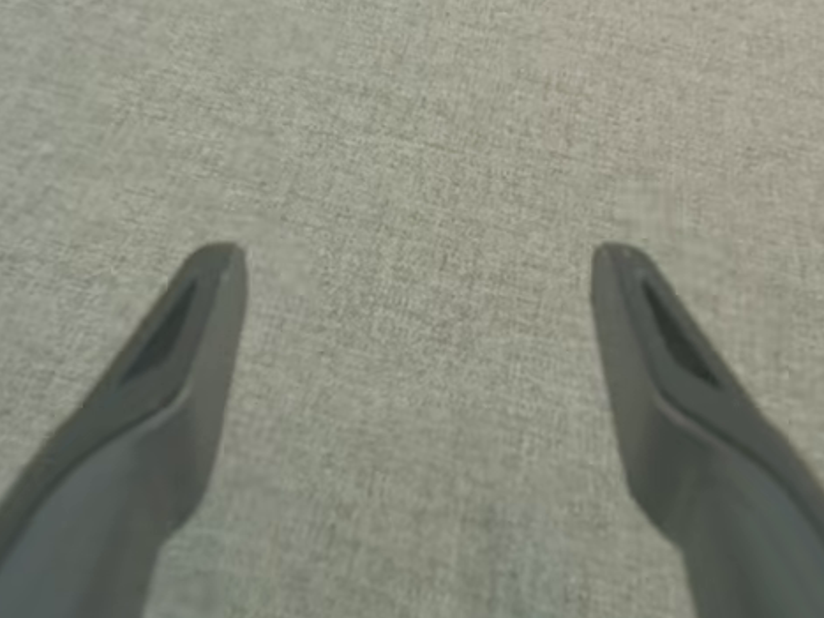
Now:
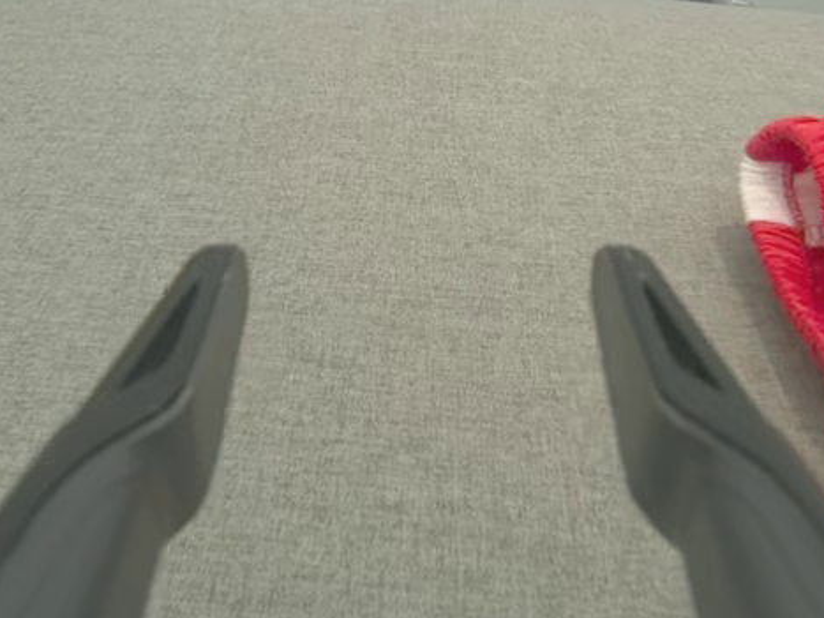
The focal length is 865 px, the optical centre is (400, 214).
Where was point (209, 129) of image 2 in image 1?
out of view
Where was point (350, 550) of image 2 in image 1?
[579, 251]
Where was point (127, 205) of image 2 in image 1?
out of view
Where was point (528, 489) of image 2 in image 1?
[758, 232]
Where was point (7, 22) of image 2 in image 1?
out of view
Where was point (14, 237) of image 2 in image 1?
out of view
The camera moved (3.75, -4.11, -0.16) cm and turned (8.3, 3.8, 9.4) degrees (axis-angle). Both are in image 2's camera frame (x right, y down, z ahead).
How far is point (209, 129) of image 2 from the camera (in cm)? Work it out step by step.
Match in image 1: out of view, so can't triangulate
Estimated depth ~ 29.0 cm
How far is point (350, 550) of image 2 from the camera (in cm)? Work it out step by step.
Match in image 1: (579, 251)
Lens distortion: small
Without the rotation = (579, 251) rotated by (-8.3, -3.8, -9.4) degrees = (536, 351)
Shift in y = 351 - 550 = -199 px
Pixels from centre = 351 - 214 = 137 px
Depth = (focal length * move down - pixels from centre * move ahead) / shift = (865 * (-4.11) - 137 * (-0.16)) / (-199) = (-3555.15 - (-21.92)) / (-199) = -3533.23 / (-199) = 17.8 cm
